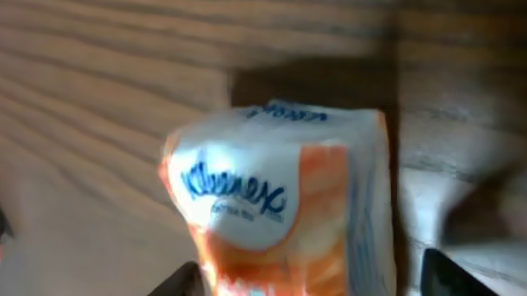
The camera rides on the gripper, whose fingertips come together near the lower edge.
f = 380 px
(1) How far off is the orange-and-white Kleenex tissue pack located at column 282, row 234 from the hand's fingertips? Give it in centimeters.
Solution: 2.2
